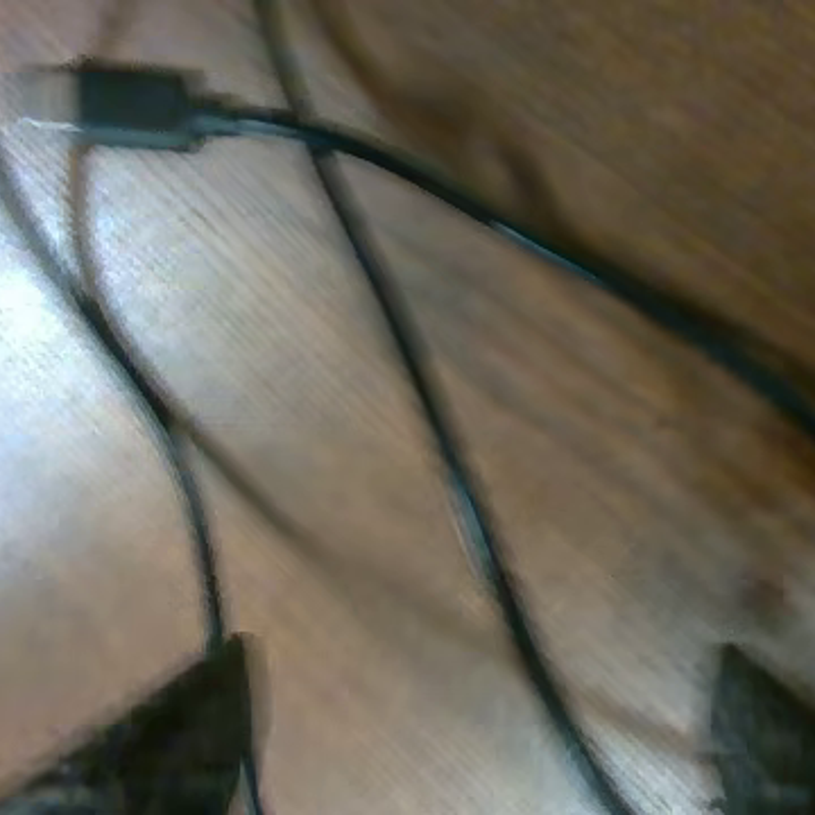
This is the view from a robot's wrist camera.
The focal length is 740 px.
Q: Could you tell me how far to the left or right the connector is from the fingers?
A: 2.4in to the left
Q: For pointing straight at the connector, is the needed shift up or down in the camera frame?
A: up
